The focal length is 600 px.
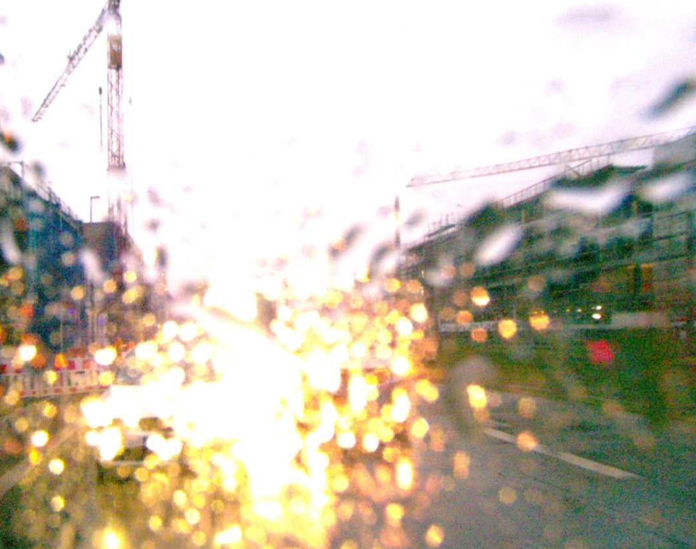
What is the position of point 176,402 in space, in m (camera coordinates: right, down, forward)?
(-1.90, 1.40, 6.25)

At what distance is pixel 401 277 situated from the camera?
33439mm

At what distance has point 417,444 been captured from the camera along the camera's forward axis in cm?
855

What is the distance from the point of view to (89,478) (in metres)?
5.38

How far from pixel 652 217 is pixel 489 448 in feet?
227

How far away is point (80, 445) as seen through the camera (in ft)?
44.8

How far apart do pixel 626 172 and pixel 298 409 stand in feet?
254

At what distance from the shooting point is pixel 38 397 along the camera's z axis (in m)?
13.1

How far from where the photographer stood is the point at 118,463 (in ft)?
18.2

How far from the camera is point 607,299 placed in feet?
257

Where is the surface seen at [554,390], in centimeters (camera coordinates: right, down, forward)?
(419, 260, 1438)

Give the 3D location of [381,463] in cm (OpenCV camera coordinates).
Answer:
(44, 304, 972)

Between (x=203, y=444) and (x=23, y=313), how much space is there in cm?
2900

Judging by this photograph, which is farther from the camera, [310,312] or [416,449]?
[310,312]

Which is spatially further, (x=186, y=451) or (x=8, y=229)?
(x=8, y=229)

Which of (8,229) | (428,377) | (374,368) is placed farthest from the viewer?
(8,229)

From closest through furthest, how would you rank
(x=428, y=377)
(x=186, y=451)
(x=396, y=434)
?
(x=186, y=451)
(x=396, y=434)
(x=428, y=377)

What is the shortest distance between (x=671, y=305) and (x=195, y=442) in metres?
70.3

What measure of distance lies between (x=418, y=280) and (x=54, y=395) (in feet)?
59.2

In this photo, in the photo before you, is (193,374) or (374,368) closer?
(193,374)

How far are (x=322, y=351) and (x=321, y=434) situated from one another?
134 cm

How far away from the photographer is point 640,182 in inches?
2899

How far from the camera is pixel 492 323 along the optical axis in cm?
8771
